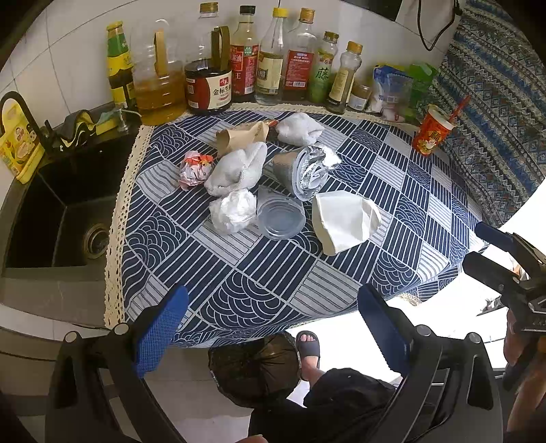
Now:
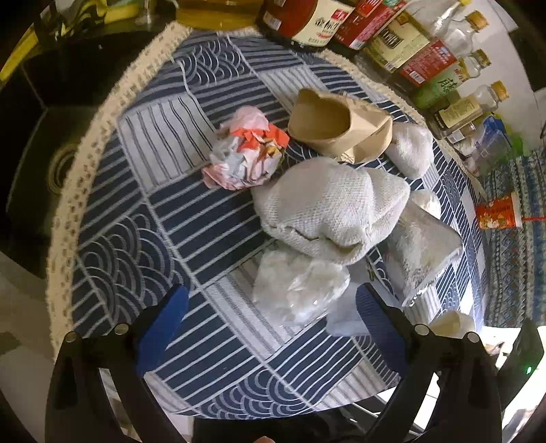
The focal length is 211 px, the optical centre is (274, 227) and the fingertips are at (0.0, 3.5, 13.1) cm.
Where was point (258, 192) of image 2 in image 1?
[204, 181]
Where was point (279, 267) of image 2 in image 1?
[217, 203]
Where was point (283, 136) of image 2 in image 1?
[210, 157]
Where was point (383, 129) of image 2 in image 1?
[261, 129]
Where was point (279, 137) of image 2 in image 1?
[208, 158]
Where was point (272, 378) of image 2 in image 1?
[242, 277]
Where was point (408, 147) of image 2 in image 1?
[287, 129]
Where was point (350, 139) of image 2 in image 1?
[237, 142]
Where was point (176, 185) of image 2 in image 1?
[170, 196]
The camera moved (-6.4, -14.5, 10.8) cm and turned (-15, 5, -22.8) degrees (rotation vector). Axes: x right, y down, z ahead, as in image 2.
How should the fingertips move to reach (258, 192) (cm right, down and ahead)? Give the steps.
In image 1: (204, 181)
Lens distortion: small
With the camera's turn undone = (204, 181) rotated by (15, -5, 22.8) degrees = (213, 84)
Parallax in y = 84 - 192 = -108 px
Pixels from centre = 84 - 227 = -143 px
Depth = (focal length * move down - pixels from centre * move ahead) / parallax = (211 * (-14.5) - (-143) * 10.8) / (-108) = (-3059.5 - (-1544.4)) / (-108) = -1515.1 / (-108) = 14.0 cm
Right of the camera = (x - centre x) * depth / focal length = (258 - 274) * 14.0 / 211 = -1.1 cm
Down from the camera = (y - centre y) * depth / focal length = (192 - 227) * 14.0 / 211 = -2.3 cm
Offset = (right, down, depth) - fingertips = (-1.1, -2.3, 14.0) - (0.0, 3.5, 13.1) = (-1.1, -5.8, 0.9) cm
Would closing now pinch that exact spot? no
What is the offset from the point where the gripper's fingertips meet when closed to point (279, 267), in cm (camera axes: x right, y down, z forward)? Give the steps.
In image 1: (217, 203)
Lens distortion: small
With the camera's turn undone = (217, 203) rotated by (15, -5, 22.8) degrees = (219, 117)
Parallax in y = 117 - 267 = -150 px
Pixels from centre = 117 - 227 = -110 px
Depth = (focal length * move down - pixels from centre * move ahead) / parallax = (211 * (-14.5) - (-110) * 10.8) / (-150) = (-3059.5 - (-1188)) / (-150) = -1871.5 / (-150) = 12.5 cm
Right of the camera = (x - centre x) * depth / focal length = (279 - 274) * 12.5 / 211 = 0.3 cm
Down from the camera = (y - centre y) * depth / focal length = (267 - 227) * 12.5 / 211 = 2.4 cm
Offset = (right, down, depth) - fingertips = (0.3, 2.4, 12.5) - (0.0, 3.5, 13.1) = (0.3, -1.1, -0.6) cm
Would closing now pinch that exact spot? maybe
